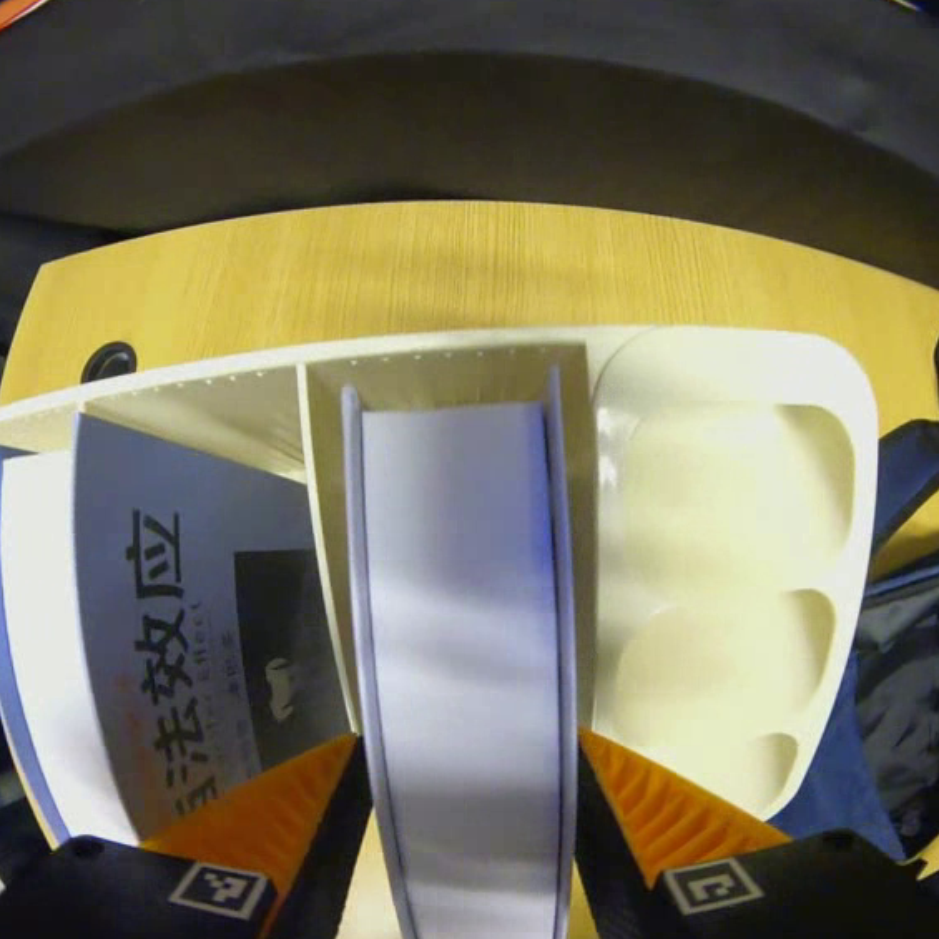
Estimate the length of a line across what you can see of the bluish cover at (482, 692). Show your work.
Actual size ~ 4.2 cm
Edge pixels: (358, 700), (576, 686)
Size in pixels = sqrt((576 - 358)**2 + (700 - 686)**2) = 218 px
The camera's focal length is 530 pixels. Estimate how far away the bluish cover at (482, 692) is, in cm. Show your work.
Depth = focal length * actual size / size in pixels = 530 * 4.2 / 218 = 10.2 cm
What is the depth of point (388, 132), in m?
0.238
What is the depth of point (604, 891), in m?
0.081
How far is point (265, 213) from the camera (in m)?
0.325
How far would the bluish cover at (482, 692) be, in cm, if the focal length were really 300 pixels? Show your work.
Depth = focal length * actual size / size in pixels = 300 * 4.2 / 218 = 5.8 cm
